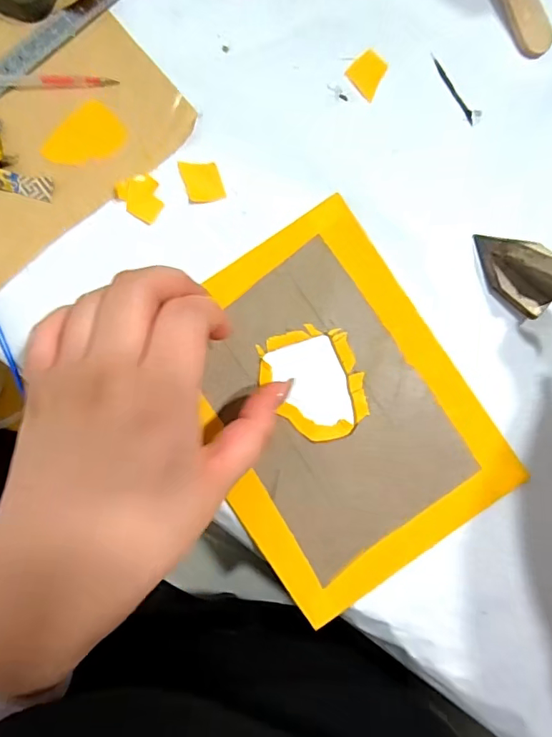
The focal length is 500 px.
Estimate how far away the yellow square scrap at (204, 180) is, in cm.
28.1
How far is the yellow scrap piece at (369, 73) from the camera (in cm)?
29.0
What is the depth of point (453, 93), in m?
0.29
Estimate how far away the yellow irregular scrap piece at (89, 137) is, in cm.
28.0
